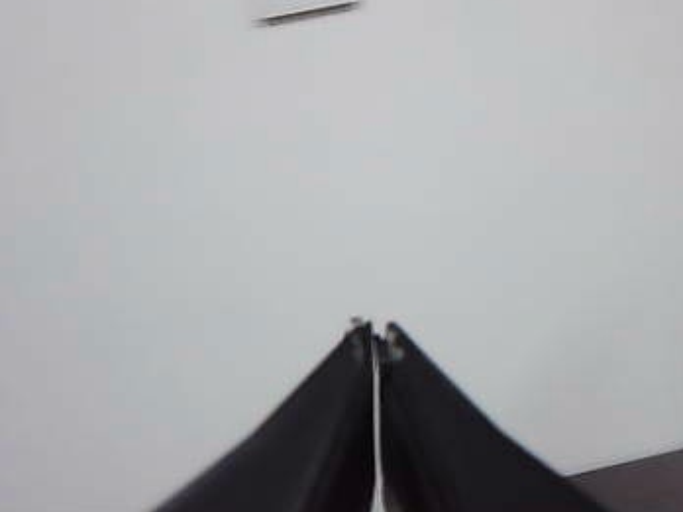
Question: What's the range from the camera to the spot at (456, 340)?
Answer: ~31.6 in

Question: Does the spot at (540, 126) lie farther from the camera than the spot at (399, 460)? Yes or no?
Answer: yes

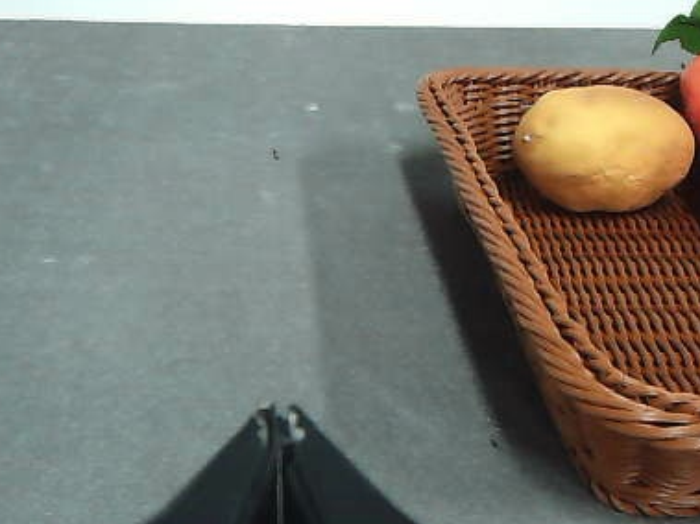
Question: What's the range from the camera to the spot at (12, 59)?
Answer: ~24.4 in

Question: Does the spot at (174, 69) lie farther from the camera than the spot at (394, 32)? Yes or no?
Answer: no

